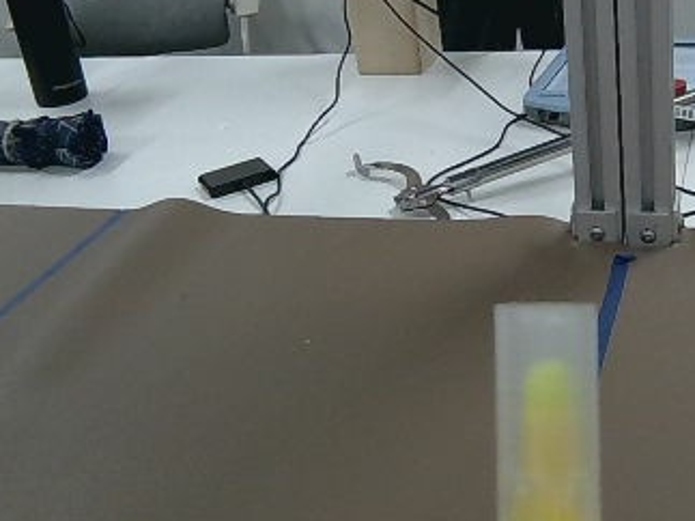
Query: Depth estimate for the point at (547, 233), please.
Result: 67 centimetres
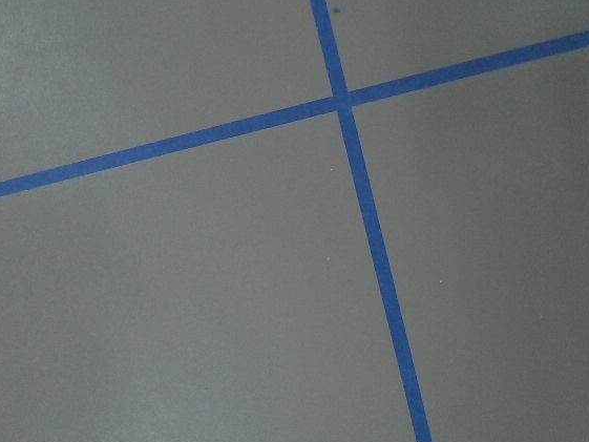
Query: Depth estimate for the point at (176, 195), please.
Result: 34 centimetres
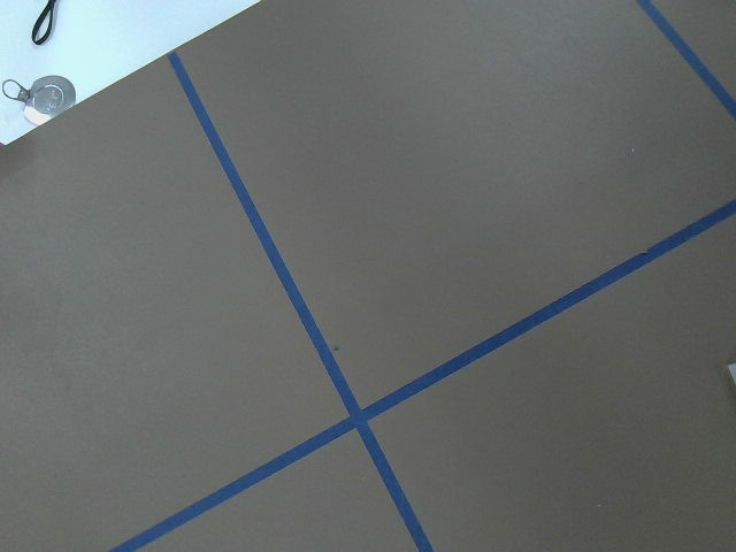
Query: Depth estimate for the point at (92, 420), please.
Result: 47 centimetres
